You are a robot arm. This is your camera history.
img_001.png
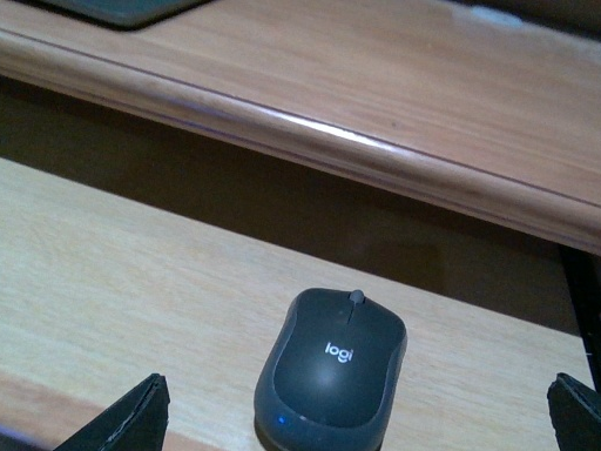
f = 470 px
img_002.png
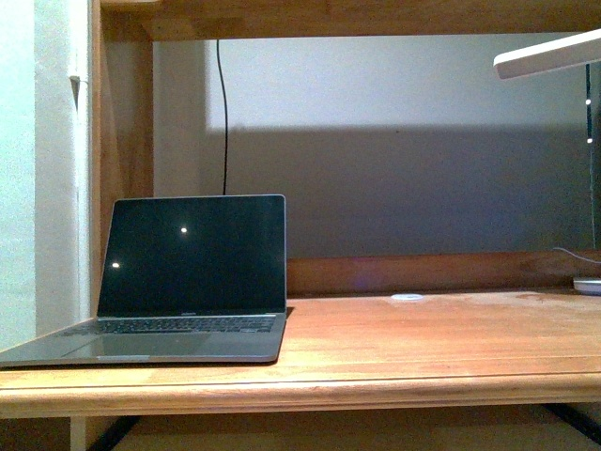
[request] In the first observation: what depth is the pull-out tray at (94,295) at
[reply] 23.3 cm
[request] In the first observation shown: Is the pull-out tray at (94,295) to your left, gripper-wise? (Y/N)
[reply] Y
